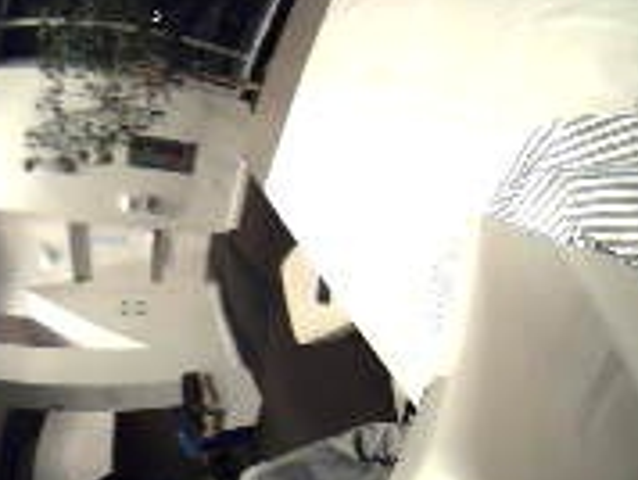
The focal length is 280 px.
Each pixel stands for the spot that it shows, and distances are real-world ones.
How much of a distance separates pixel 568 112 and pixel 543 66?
0.236 ft

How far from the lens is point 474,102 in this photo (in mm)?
309

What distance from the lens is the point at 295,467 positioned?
472 mm

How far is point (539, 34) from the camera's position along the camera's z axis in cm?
22.3

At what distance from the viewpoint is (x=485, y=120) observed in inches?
11.69

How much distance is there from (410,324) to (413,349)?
39mm

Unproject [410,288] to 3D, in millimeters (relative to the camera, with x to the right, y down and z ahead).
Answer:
(134, 72, 392)

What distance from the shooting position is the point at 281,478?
1.451 ft

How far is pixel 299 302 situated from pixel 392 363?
2.932 feet

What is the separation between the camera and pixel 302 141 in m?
0.717

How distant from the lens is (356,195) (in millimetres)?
517

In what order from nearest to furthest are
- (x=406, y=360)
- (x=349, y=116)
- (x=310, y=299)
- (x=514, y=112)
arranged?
(x=514, y=112) → (x=406, y=360) → (x=349, y=116) → (x=310, y=299)

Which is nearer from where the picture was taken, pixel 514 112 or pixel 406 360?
pixel 514 112

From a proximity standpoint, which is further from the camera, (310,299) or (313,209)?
(310,299)

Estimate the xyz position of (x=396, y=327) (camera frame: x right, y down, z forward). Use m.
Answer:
(0.120, 0.139, 0.413)

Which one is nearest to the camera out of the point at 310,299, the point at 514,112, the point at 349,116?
the point at 514,112

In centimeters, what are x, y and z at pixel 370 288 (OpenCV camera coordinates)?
(8.9, 8.4, 47.0)

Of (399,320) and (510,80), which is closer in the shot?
(510,80)

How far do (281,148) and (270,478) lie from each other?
0.851 meters

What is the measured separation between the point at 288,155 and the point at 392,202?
44.1cm

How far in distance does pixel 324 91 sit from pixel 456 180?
461 mm

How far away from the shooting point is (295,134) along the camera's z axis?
75.2 centimetres

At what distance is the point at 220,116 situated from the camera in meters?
2.567
